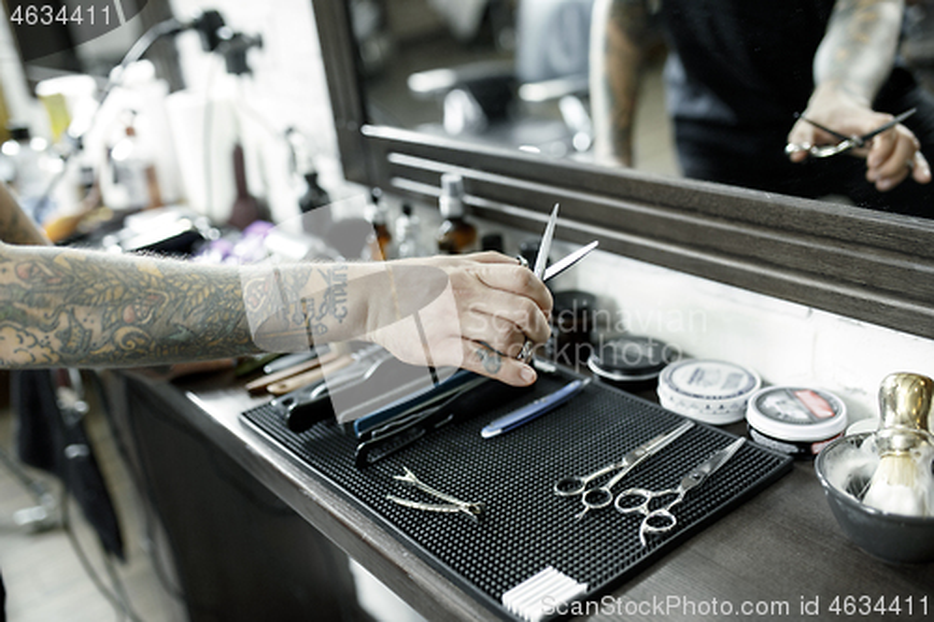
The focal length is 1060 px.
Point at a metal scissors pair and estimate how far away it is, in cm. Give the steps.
Pixel: (553, 268)
Edges: (522, 359), (557, 204)
Size in the image = sqrt((557 - 522)^2 + (359 - 204)^2) = 159 px
Physical size: about 13.2 cm
Depth = focal length * physical size / size in the image = 1060 * 13.2 / 159 = 88.0 cm
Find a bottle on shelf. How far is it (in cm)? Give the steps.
Pixel: (131, 174)
Edges: (131, 116), (133, 208)
Size in the image = sqrt((133 - 131)^2 + (208 - 116)^2) = 92 px
Physical size: about 15.0 cm
Depth = focal length * physical size / size in the image = 1060 * 15.0 / 92 = 172.8 cm
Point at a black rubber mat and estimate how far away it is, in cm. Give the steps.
Pixel: (531, 482)
Edges: (251, 423), (789, 467)
Size in the image = sqrt((789 - 251)^2 + (467 - 423)^2) = 540 px
Physical size: about 44.0 cm
Depth = focal length * physical size / size in the image = 1060 * 44.0 / 540 = 86.4 cm
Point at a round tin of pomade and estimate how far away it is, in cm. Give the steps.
Pixel: (796, 419)
Edges: (746, 417), (845, 421)
Size in the image = sqrt((845 - 746)^2 + (421 - 417)^2) = 99 px
Physical size: about 8.3 cm
Depth = focal length * physical size / size in the image = 1060 * 8.3 / 99 = 88.9 cm
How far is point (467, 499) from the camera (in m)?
0.853
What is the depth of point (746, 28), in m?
0.953
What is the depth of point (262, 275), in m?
0.883
